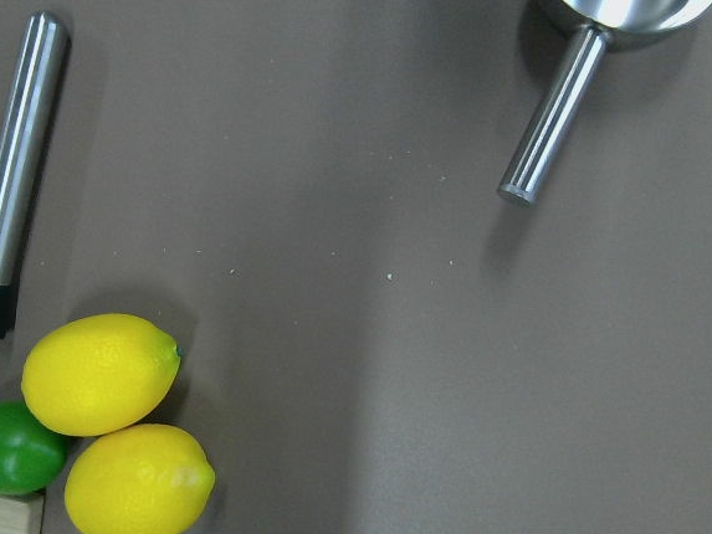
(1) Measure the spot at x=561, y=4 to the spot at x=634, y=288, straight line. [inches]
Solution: 6.3 inches
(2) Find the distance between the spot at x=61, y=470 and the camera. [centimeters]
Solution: 34.0 centimeters
